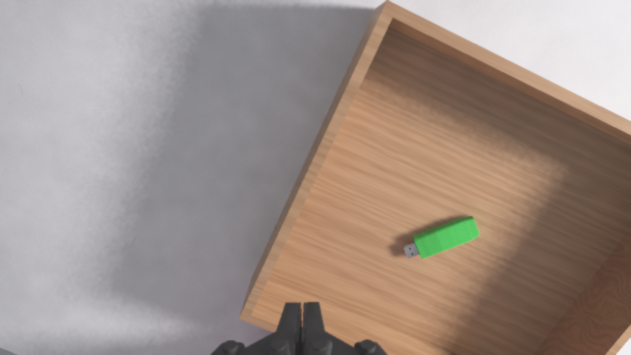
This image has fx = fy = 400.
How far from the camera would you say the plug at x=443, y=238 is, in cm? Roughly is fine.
22 centimetres
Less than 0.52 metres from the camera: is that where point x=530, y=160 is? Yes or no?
yes
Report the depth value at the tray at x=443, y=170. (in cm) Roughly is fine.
21 centimetres
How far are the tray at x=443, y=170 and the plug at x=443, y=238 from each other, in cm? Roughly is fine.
4 centimetres
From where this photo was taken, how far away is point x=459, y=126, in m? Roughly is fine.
0.21 metres
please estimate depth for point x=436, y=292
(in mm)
237 millimetres
